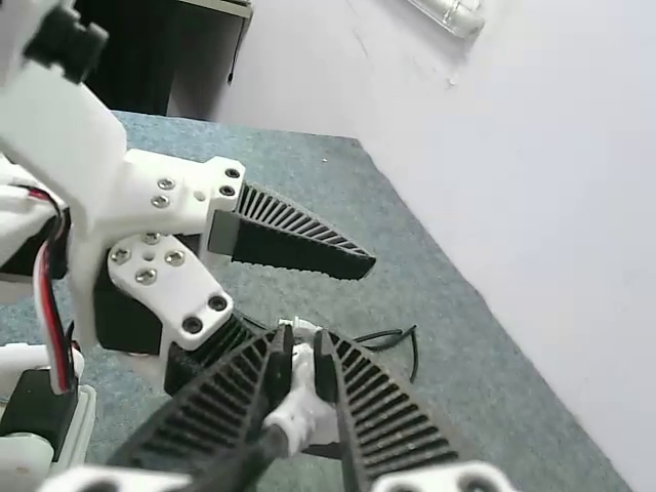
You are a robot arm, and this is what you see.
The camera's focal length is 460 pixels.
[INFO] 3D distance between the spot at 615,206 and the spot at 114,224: 492 mm
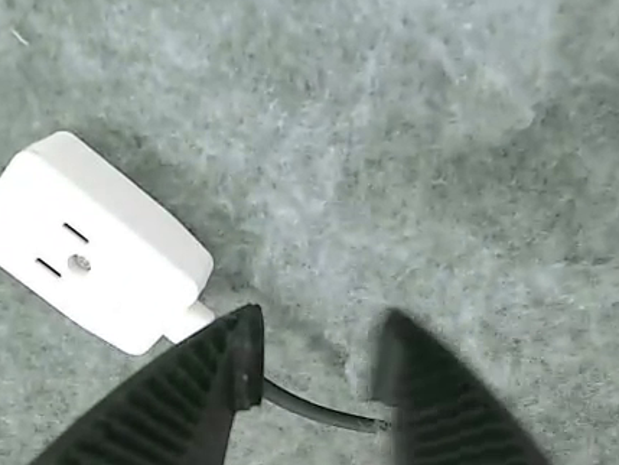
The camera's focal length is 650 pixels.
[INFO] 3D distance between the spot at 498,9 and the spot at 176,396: 104 mm
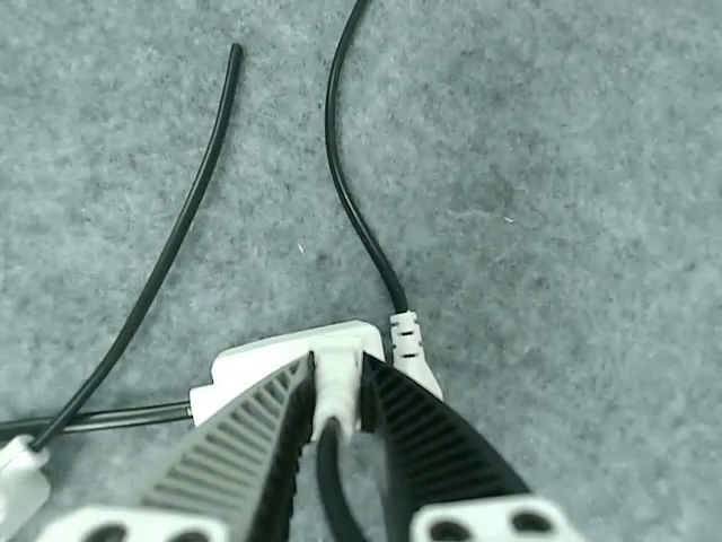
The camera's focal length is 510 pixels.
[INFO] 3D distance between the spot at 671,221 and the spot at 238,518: 197 mm
